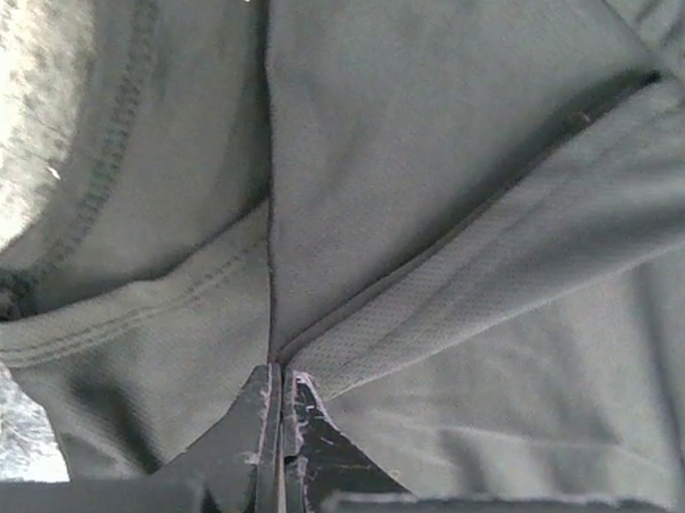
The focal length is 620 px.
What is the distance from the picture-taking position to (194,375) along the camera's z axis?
0.191 metres

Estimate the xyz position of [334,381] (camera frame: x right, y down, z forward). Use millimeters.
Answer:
(-3, 40, 195)

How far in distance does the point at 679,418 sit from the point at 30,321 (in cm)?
25.5

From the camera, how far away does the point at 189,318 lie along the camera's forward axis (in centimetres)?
18.4

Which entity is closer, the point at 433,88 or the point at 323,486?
the point at 323,486

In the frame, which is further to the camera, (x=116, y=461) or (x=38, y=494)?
(x=116, y=461)

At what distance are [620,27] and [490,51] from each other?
0.042 meters

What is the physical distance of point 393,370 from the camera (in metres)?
0.204

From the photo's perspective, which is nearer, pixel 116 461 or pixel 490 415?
pixel 116 461

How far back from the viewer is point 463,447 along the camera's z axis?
0.236 metres

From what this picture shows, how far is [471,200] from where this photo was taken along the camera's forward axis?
0.646 feet

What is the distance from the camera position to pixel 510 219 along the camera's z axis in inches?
7.87

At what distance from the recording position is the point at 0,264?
16.0cm

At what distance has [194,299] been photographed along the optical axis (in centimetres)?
18.3

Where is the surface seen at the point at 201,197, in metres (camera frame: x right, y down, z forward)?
(-0.040, -0.016, 0.172)

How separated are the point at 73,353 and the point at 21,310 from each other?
0.73 inches

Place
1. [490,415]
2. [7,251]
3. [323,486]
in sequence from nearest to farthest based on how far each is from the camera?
[323,486], [7,251], [490,415]

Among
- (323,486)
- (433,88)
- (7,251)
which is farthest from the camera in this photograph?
(433,88)

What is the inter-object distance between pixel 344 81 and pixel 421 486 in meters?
0.155

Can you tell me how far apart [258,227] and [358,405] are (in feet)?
0.251

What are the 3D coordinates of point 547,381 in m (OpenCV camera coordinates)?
(0.077, 0.047, 0.236)

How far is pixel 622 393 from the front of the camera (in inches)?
9.69

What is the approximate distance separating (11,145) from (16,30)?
0.027 m
